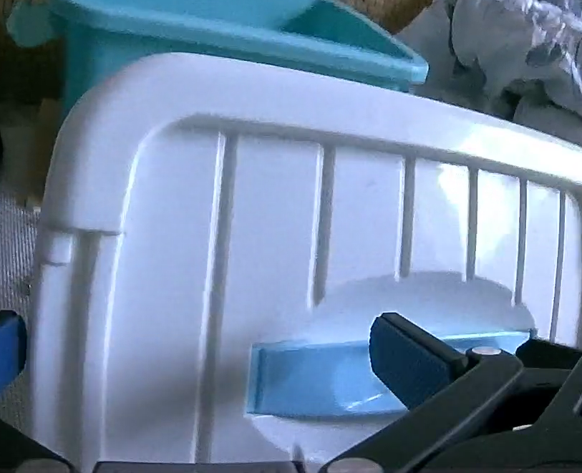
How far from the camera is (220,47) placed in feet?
0.95

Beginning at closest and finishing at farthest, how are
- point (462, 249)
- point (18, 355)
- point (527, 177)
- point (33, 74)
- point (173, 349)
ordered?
point (18, 355) → point (173, 349) → point (462, 249) → point (527, 177) → point (33, 74)

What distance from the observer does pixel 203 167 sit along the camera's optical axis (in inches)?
6.18

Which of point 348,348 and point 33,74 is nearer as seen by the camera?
point 348,348

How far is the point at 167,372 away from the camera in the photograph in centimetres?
14.2

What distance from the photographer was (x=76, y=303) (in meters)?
0.13

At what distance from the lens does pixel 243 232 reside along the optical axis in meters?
0.16

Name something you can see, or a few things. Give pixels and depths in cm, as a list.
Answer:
- teal plastic bin (228, 37): 27.9 cm
- light blue handle (321, 381): 16.1 cm
- white ribbed plastic lid (321, 250): 16.8 cm

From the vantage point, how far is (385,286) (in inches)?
6.96

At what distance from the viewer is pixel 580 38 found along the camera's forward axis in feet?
1.33

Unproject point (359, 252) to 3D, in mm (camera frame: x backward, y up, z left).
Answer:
(-174, -5, -22)

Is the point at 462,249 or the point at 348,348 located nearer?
the point at 348,348

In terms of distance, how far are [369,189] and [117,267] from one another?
8.7 centimetres

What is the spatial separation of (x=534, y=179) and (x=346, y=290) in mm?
109

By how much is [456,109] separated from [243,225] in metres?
0.10

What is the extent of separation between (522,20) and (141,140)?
1.380 feet

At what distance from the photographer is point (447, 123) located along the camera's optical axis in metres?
0.20

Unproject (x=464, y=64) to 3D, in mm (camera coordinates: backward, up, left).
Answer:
(-491, 164, -176)
